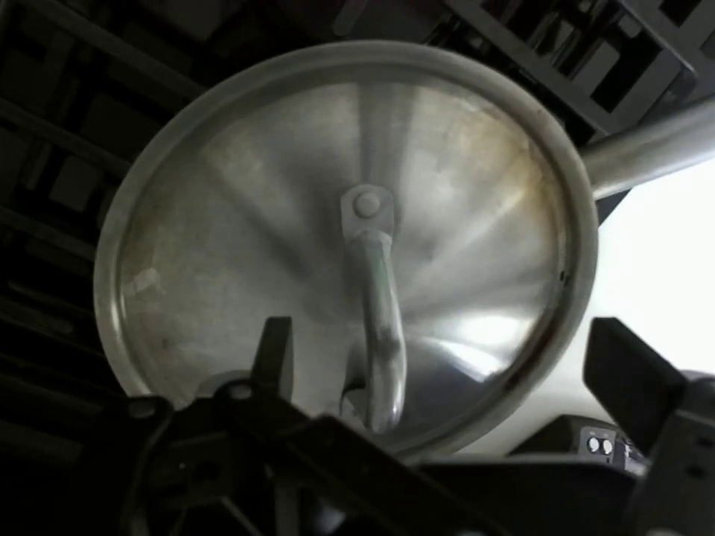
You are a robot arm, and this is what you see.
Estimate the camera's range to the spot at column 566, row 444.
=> 17.6 inches
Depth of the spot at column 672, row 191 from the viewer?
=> 14.0 inches
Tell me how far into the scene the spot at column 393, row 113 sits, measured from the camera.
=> 7.0 inches
